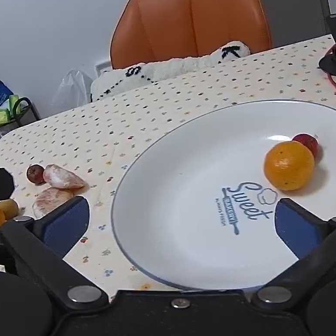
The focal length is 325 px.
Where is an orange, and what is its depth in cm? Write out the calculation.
Position in the image: (288, 165)
Opposite edges: (271, 183), (307, 147)
Span in the image = sqrt((307 - 271)^2 + (183 - 147)^2) = 51 px
Physical span ≈ 3.9 cm
Depth = focal length * physical span / span in the image = 325 * 3.9 / 51 = 24.9 cm
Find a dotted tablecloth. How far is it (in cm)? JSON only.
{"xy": [171, 102], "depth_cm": 48.4}
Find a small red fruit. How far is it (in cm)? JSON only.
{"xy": [307, 143], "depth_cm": 25.5}
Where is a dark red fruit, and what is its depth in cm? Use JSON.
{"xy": [35, 174], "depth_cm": 38.7}
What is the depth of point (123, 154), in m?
0.396
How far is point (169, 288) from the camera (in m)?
0.209
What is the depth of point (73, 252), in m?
0.267
